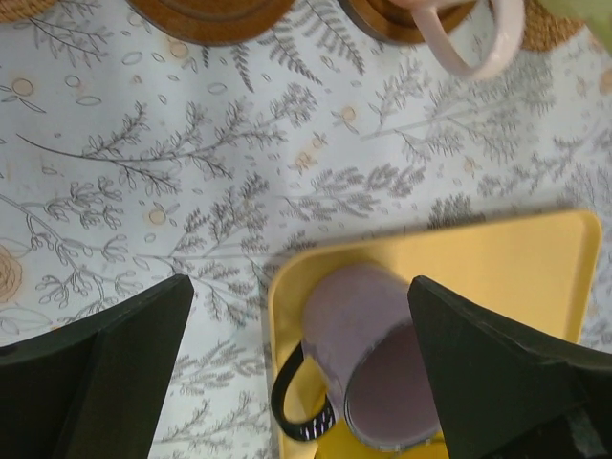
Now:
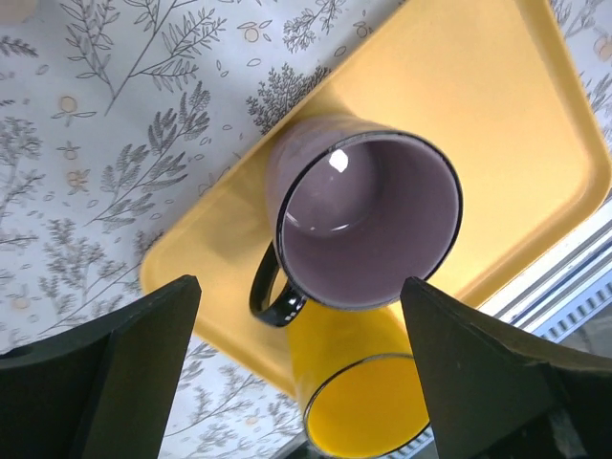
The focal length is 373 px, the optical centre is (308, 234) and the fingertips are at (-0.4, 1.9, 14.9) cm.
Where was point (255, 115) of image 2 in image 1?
[433, 211]
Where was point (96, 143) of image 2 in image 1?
[338, 151]
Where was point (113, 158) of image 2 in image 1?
[338, 167]
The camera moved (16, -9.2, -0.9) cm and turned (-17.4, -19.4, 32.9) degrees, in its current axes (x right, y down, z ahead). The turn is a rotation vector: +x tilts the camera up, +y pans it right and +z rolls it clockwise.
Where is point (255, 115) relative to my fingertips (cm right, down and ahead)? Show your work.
In image 1: (433, 211)
Lens distortion: small
Corrected for the turn = (433, 211) rotated by (17.4, 19.4, -32.9) degrees = (532, -51)
Shift in x = 532 - 255 = 277 px
Pixels from centre = 532 - 308 = 224 px
Depth = (focal length · move right - pixels from centre · move ahead) / shift = (373 · 16 - 224 · (-0.9)) / 277 = (5968 - (-201.6)) / 277 = 6169.6 / 277 = 22.3 cm
Right of the camera = (x - centre x) · depth / focal length = (255 - 308) · 22.3 / 373 = -3.2 cm
Down from the camera = (y - centre y) · depth / focal length = (115 - 234) · 22.3 / 373 = -7.1 cm
From the fingertips = (right, down, depth) - fingertips = (-3.2, -7.1, 22.3) - (-0.4, 1.9, 14.9) = (-2.8, -9.0, 7.4) cm
Would the fingertips close on that exact spot? no
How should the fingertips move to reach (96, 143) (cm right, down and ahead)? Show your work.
In image 1: (338, 151)
Lens distortion: small
Corrected for the turn = (338, 151) rotated by (17.4, 19.4, -32.9) degrees = (381, -30)
Shift in x = 381 - 96 = 285 px
Pixels from centre = 381 - 308 = 73 px
Depth = (focal length · move right - pixels from centre · move ahead) / shift = (373 · 16 - 73 · (-0.9)) / 285 = (5968 - (-65.7)) / 285 = 6033.7 / 285 = 21.2 cm
Right of the camera ≈ -12.2 cm
Down from the camera ≈ -5.2 cm
From the fingertips = (right, down, depth) - fingertips = (-12.2, -5.2, 21.2) - (-0.4, 1.9, 14.9) = (-11.8, -7.1, 6.3) cm
Would the fingertips close on that exact spot? no
